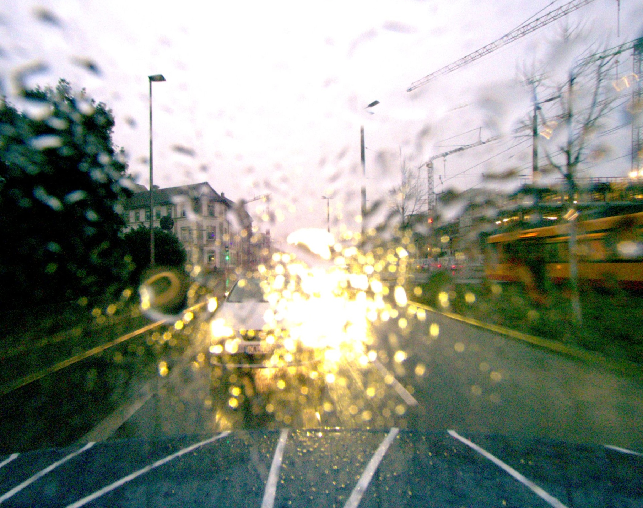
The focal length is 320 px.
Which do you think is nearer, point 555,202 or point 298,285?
point 298,285

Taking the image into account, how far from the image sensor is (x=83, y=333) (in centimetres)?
670

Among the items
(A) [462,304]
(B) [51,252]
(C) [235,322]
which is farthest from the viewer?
(A) [462,304]

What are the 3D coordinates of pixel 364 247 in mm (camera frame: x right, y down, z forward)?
(2905, -439, 23088)

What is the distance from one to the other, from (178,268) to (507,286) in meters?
18.5

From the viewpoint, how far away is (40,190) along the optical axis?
23.6ft

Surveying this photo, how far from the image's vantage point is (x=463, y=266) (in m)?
62.0

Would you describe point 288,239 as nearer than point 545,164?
No

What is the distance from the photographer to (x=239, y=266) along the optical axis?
228ft

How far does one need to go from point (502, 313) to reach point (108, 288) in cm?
1299

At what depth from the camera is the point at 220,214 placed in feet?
169

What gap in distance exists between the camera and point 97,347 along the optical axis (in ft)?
20.5

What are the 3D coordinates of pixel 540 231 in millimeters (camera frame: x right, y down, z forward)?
(10592, -1051, 17204)

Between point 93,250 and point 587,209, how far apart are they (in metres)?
88.3

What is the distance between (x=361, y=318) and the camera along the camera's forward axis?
9913 millimetres

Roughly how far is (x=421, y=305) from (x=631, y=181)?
263ft

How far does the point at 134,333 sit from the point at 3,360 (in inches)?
114

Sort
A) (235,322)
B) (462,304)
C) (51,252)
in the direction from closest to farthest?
(235,322) → (51,252) → (462,304)

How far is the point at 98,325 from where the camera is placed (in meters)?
7.30

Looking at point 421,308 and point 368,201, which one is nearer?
point 421,308

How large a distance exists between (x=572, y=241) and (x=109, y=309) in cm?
1071

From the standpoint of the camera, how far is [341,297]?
17.5 m

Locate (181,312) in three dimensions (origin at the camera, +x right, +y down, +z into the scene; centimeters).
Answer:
(-516, 214, 1129)
